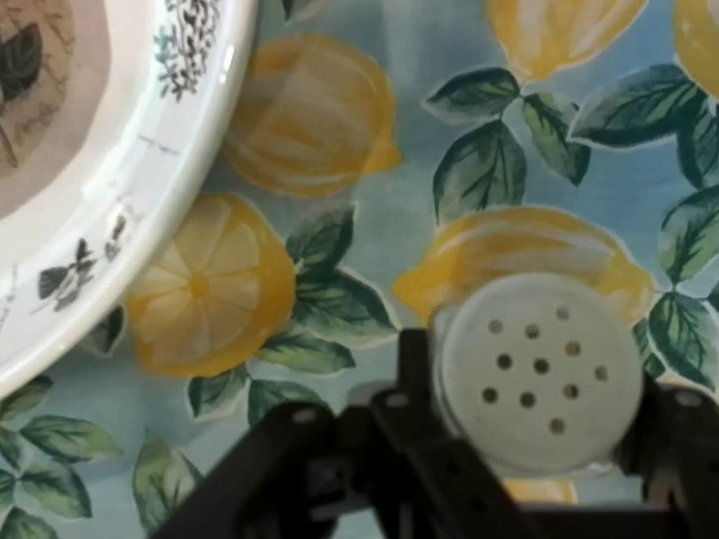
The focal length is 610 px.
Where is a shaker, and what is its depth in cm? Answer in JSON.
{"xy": [541, 382], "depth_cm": 13.6}
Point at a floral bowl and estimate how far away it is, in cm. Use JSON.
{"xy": [153, 194], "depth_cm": 18.5}
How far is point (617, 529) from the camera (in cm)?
9.2
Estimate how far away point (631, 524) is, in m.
0.093
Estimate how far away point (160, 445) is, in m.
0.251
